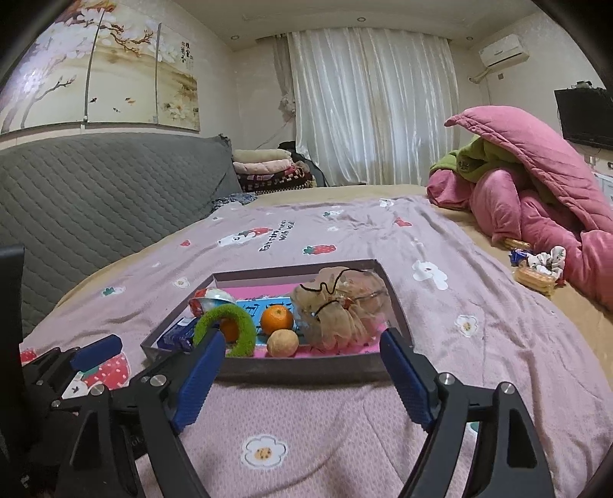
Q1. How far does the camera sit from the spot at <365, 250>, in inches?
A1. About 20.3 in

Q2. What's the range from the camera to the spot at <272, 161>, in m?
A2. About 1.856 m

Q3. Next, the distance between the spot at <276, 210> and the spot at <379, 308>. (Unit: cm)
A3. About 85.0 cm

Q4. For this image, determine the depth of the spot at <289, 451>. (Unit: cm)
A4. About 14.2 cm

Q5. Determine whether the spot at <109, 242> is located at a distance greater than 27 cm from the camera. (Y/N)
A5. Y

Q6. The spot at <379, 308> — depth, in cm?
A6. About 22.8 cm

